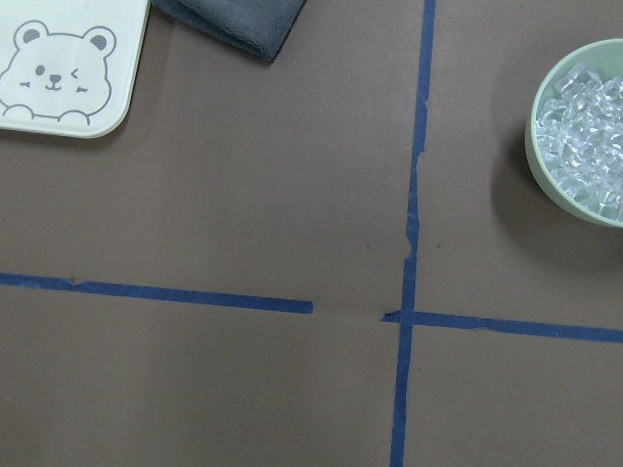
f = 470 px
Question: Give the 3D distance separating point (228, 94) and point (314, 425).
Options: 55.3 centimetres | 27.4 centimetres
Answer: 27.4 centimetres

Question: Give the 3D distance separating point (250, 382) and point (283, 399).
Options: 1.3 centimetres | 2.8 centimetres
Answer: 2.8 centimetres

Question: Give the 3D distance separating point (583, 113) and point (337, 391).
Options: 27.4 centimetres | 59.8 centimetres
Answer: 27.4 centimetres

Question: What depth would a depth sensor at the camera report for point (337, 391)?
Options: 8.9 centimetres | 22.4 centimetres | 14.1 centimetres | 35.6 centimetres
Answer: 35.6 centimetres

